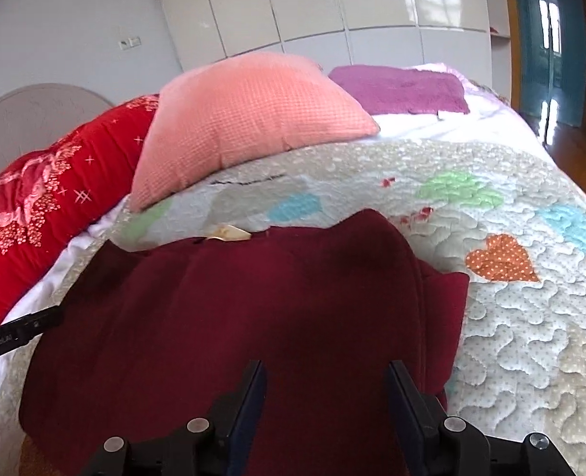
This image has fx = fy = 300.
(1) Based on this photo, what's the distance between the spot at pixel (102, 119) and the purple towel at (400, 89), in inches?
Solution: Approx. 28 in.
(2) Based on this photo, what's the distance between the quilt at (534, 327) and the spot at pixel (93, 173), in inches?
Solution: Approx. 28 in.
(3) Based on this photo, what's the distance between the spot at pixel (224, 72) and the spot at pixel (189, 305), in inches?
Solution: Approx. 17 in.
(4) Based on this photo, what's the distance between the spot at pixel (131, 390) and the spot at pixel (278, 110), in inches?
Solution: Approx. 16 in.
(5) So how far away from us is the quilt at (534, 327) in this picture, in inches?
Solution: Approx. 6 in.
